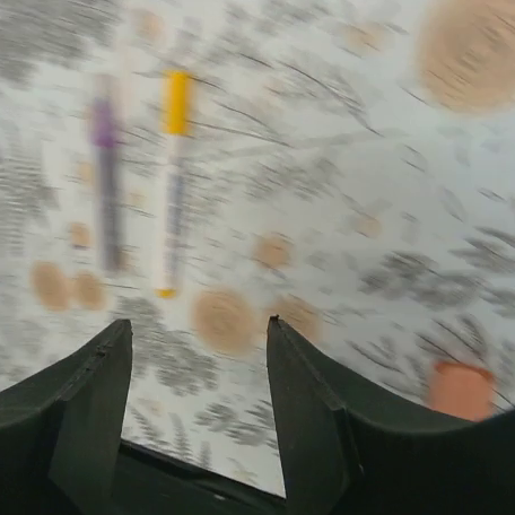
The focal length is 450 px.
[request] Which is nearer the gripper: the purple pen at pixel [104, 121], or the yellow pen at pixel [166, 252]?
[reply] The yellow pen.
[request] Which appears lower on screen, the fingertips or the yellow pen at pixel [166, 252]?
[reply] The fingertips.
